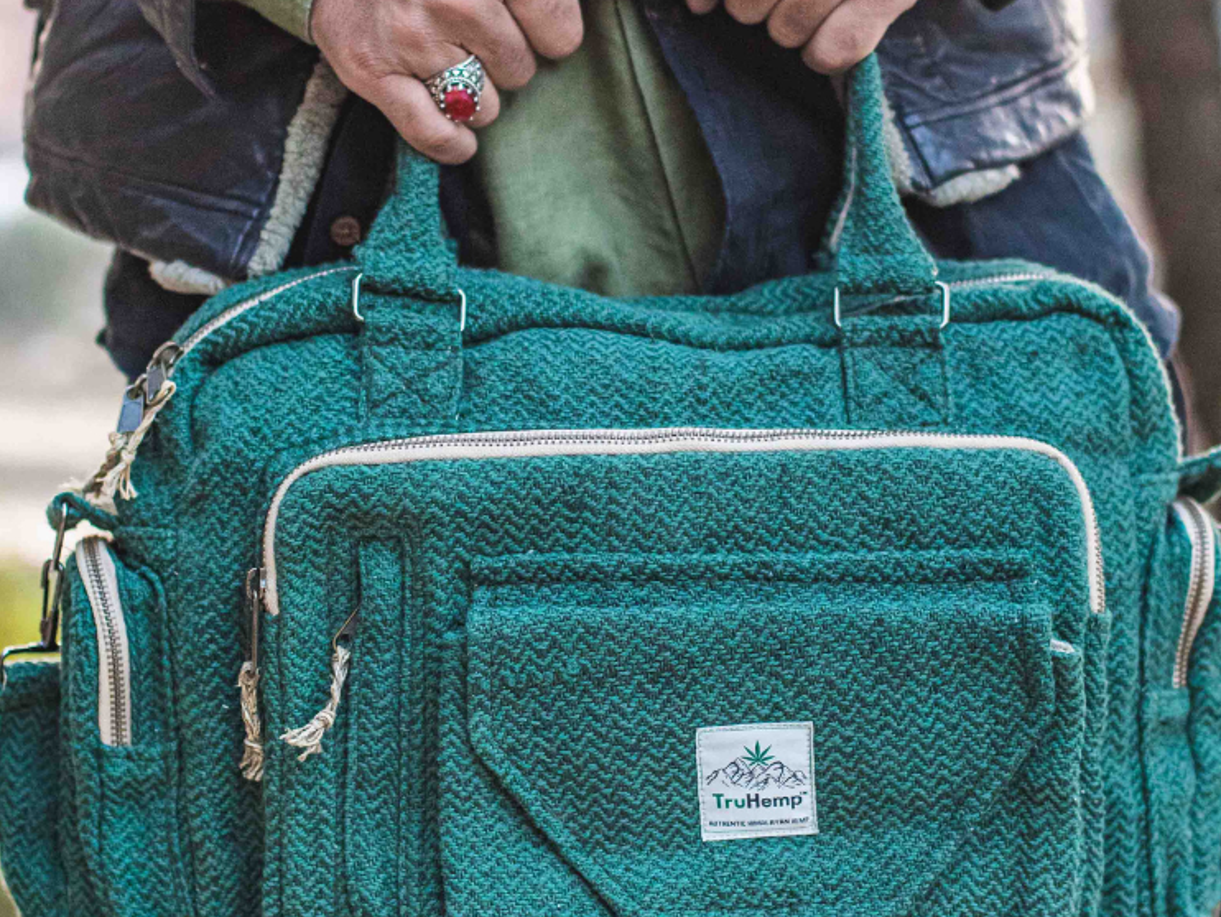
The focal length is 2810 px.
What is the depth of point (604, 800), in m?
0.974
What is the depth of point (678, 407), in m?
0.987
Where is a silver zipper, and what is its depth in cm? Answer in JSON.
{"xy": [690, 442], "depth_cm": 98.0}
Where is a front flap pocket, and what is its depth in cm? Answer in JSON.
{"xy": [761, 741], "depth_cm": 97.5}
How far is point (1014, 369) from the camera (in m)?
1.005
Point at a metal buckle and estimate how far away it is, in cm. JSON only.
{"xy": [53, 591], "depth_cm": 103.2}
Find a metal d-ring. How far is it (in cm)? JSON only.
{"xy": [896, 300], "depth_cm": 100.9}
